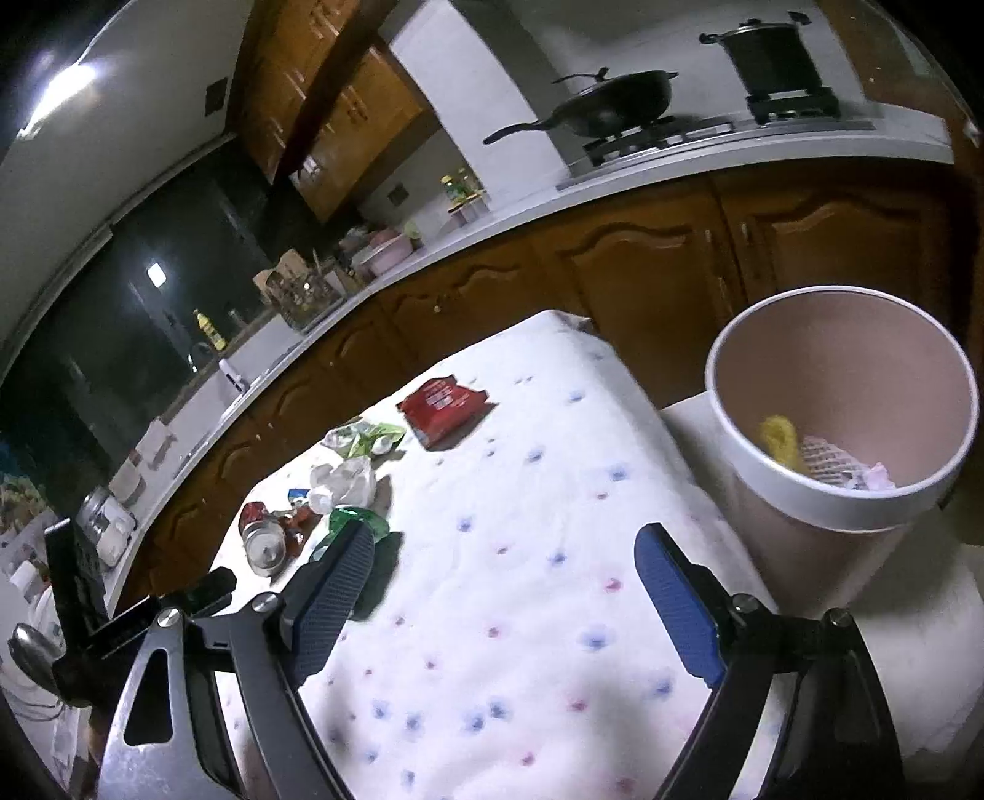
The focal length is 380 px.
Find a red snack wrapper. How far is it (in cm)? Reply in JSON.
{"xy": [438, 407], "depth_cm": 37.0}
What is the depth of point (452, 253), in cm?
102.4
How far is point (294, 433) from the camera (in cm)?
133.7
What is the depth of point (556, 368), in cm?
35.8
